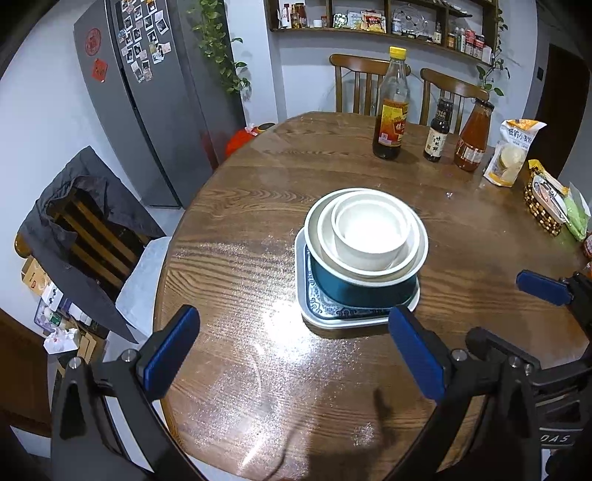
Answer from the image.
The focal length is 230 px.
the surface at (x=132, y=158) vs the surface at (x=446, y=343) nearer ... The surface at (x=446, y=343)
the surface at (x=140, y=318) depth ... 58.7 centimetres
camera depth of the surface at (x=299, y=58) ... 107.1 centimetres
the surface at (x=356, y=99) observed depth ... 107.0 centimetres
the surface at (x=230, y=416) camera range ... 18.7 centimetres
